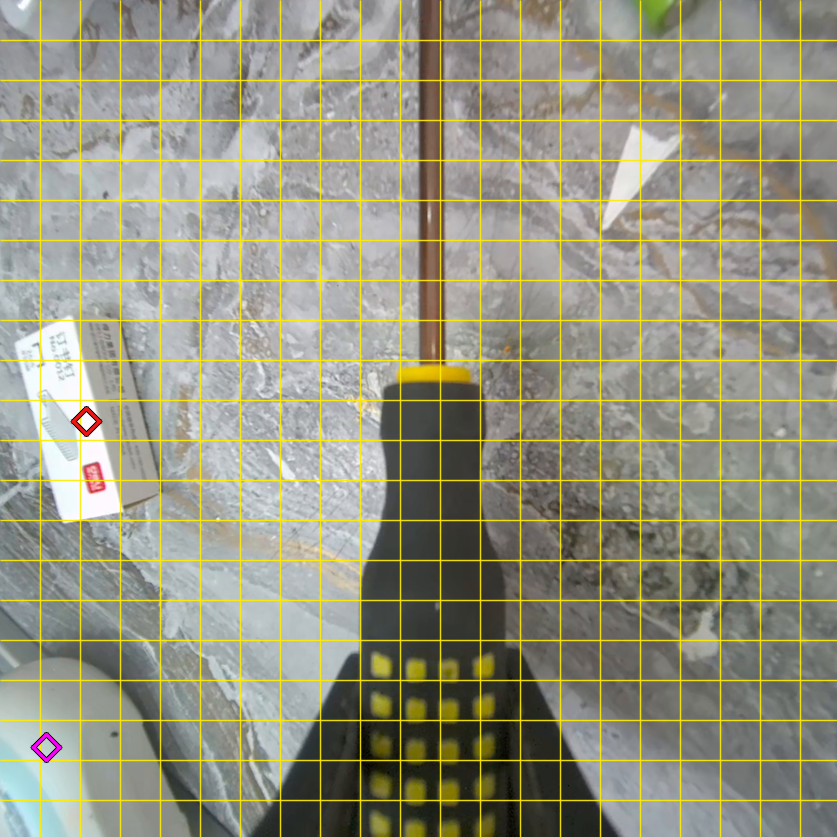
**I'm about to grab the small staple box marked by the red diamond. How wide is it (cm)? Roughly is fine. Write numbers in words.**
Three centimetres

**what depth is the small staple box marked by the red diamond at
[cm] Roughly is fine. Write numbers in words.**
Fourteen centimetres

